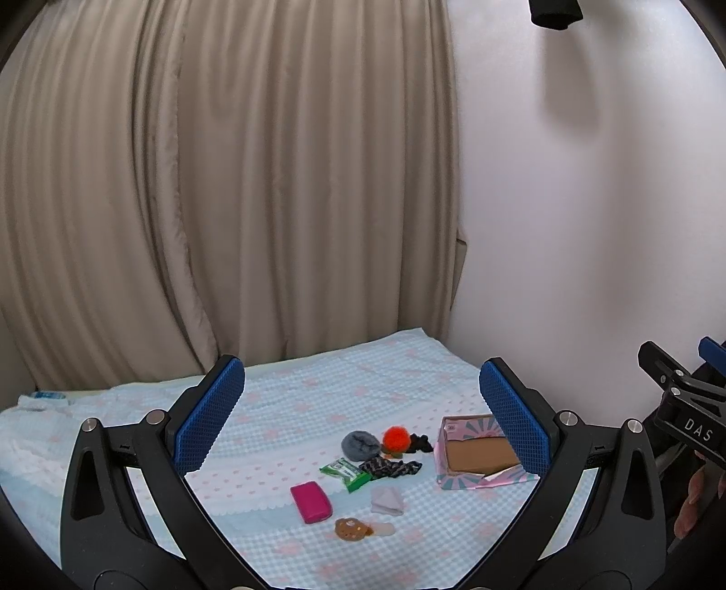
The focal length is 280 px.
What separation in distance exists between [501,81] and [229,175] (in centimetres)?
106.9

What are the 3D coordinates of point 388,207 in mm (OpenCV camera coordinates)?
(103, -289, 1078)

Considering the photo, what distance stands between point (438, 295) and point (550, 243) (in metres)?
0.624

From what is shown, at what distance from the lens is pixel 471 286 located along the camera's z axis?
1160mm

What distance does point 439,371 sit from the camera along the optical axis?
98.8 centimetres

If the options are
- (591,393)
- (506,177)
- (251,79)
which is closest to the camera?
(591,393)

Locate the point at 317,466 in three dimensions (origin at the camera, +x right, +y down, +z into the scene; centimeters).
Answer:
(-11.7, 48.6, 61.5)

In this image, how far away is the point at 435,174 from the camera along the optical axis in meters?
1.106

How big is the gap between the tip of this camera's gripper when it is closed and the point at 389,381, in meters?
0.879

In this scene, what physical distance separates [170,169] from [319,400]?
0.902 meters

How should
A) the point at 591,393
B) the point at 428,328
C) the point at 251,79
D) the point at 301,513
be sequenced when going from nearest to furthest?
the point at 301,513, the point at 591,393, the point at 251,79, the point at 428,328

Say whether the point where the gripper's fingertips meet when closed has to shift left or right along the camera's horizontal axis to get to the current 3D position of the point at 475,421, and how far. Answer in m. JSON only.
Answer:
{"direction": "right", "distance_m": 0.307}

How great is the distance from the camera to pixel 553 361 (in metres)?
0.798

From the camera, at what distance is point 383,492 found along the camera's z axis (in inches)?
21.20

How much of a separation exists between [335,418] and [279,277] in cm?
55.1

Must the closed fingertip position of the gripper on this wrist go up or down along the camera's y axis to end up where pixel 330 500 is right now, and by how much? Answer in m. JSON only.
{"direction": "down", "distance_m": 0.488}

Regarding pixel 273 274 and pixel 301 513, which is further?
pixel 273 274

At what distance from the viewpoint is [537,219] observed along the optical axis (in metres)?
0.810

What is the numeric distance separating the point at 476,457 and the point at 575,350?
480 mm

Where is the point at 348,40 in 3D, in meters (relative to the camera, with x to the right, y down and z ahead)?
(-0.051, -0.908, 0.773)

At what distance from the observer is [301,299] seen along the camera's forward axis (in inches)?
41.83

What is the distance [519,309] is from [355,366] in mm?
648

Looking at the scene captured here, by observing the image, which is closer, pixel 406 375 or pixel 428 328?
pixel 406 375

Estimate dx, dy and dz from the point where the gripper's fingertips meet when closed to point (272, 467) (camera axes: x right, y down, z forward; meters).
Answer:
(-0.237, 0.457, 0.465)

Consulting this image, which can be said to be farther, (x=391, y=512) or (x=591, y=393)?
(x=591, y=393)

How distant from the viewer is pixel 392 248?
1148 millimetres

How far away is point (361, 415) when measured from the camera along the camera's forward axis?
2.621 feet
